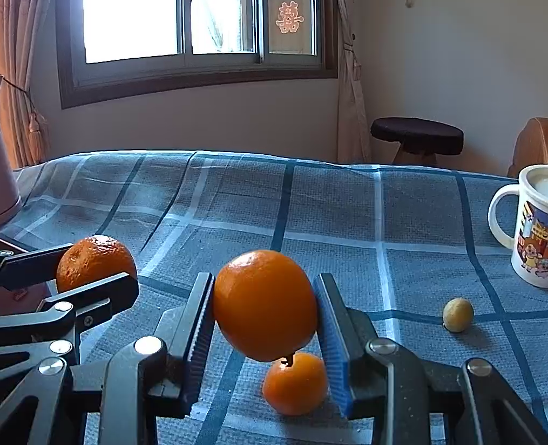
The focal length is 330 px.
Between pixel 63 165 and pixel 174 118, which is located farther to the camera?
pixel 174 118

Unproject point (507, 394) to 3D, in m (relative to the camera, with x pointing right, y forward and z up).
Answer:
(0.055, 0.056, -0.042)

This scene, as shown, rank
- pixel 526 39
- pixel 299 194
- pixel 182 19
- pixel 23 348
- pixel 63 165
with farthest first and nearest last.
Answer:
1. pixel 526 39
2. pixel 182 19
3. pixel 63 165
4. pixel 299 194
5. pixel 23 348

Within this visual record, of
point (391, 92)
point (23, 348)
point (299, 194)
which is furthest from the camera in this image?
point (391, 92)

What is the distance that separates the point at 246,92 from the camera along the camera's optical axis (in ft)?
5.38

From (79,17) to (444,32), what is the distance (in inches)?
86.81

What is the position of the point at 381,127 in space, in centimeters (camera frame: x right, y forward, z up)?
(65.9, 188.5, 57.1)

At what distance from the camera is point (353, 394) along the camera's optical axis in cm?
6.9

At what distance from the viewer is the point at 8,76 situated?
0.71 m

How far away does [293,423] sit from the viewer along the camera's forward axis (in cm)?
16.2

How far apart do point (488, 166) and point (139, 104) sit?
2214 millimetres

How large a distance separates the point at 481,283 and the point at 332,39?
2205 millimetres

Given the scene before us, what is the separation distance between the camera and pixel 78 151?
3.543ft

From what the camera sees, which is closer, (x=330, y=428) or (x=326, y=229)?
(x=330, y=428)

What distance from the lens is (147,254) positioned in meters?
0.31

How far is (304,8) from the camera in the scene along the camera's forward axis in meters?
1.94

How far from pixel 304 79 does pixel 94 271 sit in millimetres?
2054

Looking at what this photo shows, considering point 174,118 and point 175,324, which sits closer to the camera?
point 175,324

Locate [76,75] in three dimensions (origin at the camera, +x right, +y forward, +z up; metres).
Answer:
(-0.746, 1.002, 0.544)

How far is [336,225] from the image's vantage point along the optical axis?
0.35 meters

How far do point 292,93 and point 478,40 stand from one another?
4.485ft

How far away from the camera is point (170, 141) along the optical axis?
1.39m

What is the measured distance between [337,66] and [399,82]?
485 mm
